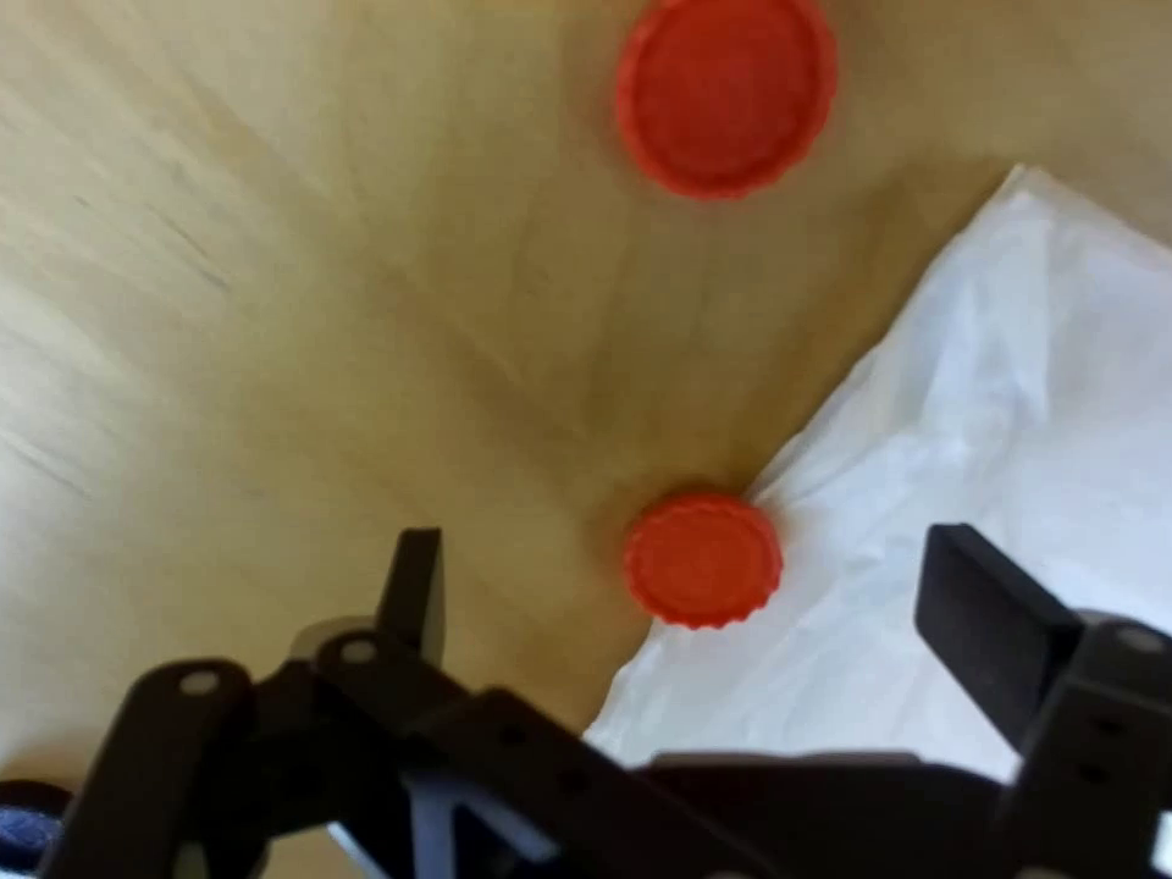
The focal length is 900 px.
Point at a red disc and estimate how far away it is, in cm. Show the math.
Pixel: (705, 558)
Edge pixels: (622, 559), (783, 559)
Apparent size = 783 − 622 = 161 px
True size ≈ 3.3 cm
Distance = focal length × true size ÷ apparent size = 900 × 3.3 ÷ 161 = 18.4 cm
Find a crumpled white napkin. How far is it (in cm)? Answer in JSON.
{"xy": [1111, 390], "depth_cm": 17.1}
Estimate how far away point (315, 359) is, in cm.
16.0
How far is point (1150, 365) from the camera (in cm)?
16.7
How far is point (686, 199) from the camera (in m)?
0.148
